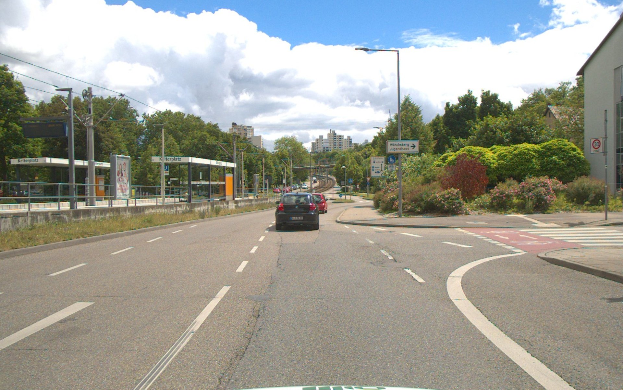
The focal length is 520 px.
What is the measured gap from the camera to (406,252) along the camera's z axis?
1332 centimetres

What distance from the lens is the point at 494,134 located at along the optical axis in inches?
1817

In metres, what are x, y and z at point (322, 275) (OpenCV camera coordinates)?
(0.11, 1.48, 9.79)

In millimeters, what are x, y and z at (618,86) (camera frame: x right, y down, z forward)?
(23695, -7874, 41095)

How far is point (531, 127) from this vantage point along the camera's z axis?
46.6 m

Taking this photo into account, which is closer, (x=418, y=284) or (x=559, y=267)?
(x=418, y=284)

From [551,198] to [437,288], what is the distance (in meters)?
18.9

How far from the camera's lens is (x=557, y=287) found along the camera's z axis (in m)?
8.28

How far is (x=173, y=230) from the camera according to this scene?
19923 mm

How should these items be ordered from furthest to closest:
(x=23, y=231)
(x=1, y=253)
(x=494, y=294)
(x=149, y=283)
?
(x=23, y=231) > (x=1, y=253) > (x=149, y=283) > (x=494, y=294)

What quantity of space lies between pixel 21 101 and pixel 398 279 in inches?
1683

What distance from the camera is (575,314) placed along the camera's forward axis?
661 cm

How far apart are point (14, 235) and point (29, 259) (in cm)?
313

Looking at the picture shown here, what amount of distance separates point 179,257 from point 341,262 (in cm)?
375

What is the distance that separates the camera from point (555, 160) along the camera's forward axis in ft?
115

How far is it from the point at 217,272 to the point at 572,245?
30.9 ft

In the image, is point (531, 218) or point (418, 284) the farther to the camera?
point (531, 218)

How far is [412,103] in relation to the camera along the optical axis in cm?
5334

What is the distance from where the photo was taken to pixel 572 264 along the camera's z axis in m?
10.1

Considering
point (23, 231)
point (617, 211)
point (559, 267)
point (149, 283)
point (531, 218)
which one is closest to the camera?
point (149, 283)

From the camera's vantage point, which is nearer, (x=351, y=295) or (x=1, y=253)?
(x=351, y=295)

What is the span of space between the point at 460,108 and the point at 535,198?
127ft

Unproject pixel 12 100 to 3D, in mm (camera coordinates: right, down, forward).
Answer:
(-24025, -6883, 41369)
